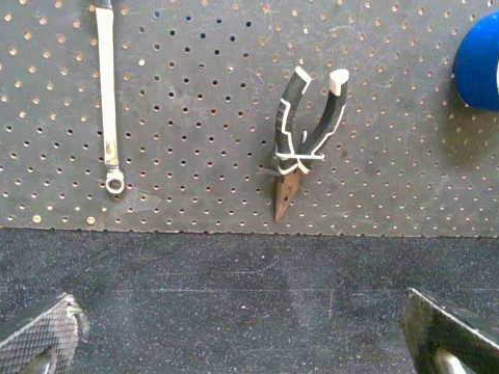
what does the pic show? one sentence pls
A wrist or gripper camera view of a grey pegboard with a wrench, a pair of pliers and a partly visible blue object, above a dark scuffed surface.
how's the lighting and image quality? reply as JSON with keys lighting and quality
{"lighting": "bright enough to see the tools clearly", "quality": "usable but a bit soft, with blown-out highlights"}
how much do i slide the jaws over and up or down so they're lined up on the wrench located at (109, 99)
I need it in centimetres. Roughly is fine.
left: 13, then up: 1
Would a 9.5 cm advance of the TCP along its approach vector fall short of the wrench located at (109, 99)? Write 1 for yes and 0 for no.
1
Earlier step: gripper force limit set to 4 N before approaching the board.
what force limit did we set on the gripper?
4 N
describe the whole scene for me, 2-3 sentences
A pair of dark-handled pliers and a wrench hang on a grey pegboard, with part of a round blue object at the right edge. Below the board is a dark, speckled, scuffed surface. Two gripper fingertips poke in at the bottom corners.
